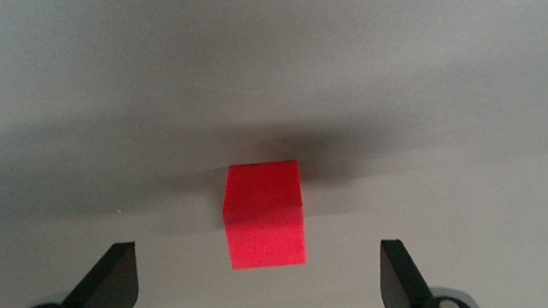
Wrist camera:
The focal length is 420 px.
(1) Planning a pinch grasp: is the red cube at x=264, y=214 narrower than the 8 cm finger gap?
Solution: Yes
